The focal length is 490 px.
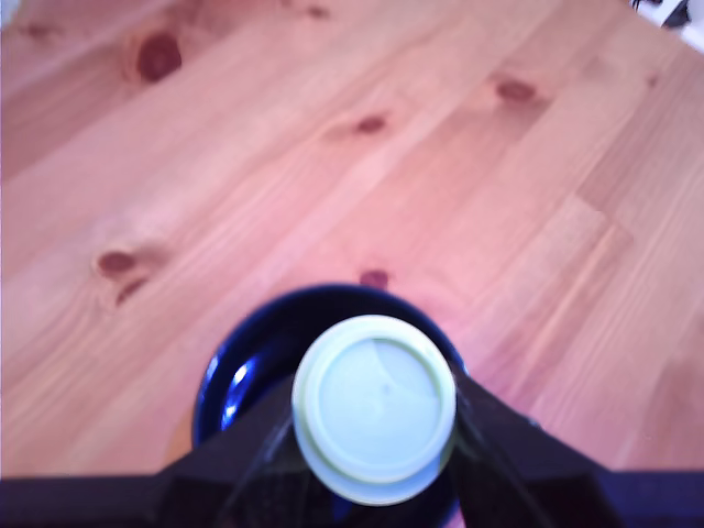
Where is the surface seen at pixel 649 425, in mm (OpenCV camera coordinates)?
(150, 81, 255)

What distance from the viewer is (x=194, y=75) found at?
0.304m

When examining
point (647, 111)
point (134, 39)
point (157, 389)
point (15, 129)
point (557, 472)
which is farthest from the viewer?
point (647, 111)

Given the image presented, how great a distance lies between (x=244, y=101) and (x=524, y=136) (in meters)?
0.179

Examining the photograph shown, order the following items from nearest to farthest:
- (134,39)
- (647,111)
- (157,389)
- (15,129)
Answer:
1. (157,389)
2. (15,129)
3. (134,39)
4. (647,111)

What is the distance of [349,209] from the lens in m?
0.282

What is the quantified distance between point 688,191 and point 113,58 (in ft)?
1.219

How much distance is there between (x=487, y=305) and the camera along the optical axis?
0.270 m

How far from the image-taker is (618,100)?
1.155 feet

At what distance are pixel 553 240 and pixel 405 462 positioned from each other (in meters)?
0.229

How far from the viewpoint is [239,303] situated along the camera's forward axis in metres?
0.249

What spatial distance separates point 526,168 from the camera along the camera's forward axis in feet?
1.028

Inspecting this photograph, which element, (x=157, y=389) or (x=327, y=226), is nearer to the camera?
(x=157, y=389)

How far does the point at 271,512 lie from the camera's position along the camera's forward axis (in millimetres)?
88

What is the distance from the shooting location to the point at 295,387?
0.352 feet

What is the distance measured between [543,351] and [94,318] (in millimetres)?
226

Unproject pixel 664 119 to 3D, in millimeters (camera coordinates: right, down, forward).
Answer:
(218, -105, 351)

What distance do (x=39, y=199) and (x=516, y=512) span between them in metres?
0.269

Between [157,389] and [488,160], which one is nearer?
[157,389]

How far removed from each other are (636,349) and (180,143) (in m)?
0.277

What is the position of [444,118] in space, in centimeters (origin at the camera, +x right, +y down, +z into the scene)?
(5.8, -9.7, 32.1)

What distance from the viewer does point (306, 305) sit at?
0.526 ft

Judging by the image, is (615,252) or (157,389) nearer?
(157,389)
